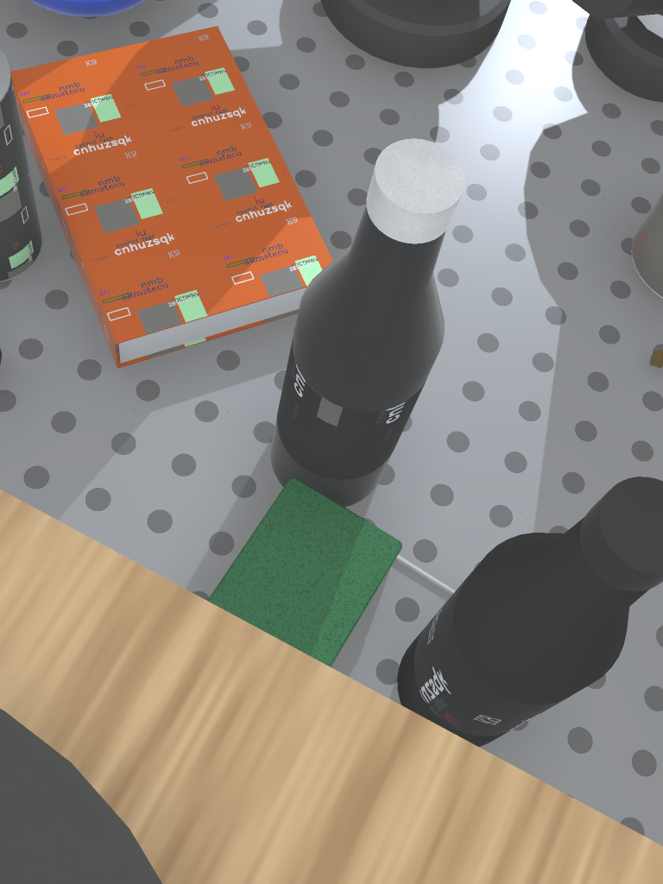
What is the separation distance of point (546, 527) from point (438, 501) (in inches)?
2.27

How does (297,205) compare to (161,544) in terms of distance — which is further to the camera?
(297,205)

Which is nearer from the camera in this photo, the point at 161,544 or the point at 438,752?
the point at 438,752

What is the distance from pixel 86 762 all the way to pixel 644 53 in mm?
600

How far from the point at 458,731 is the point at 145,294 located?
0.872 ft

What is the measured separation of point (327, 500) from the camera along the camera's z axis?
521mm

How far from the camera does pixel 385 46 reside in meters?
0.660

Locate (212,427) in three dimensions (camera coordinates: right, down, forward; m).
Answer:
(-0.062, -0.007, 0.558)

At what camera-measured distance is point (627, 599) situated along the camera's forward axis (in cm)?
33.0

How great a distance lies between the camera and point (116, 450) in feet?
1.790

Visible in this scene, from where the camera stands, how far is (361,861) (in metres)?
0.199

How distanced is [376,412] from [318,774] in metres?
0.254

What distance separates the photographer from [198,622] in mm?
213

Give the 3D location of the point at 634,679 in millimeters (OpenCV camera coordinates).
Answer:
(150, 118, 533)

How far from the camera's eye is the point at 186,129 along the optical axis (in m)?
0.600

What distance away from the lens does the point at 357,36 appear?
665 millimetres

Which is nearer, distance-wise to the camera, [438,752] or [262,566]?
[438,752]
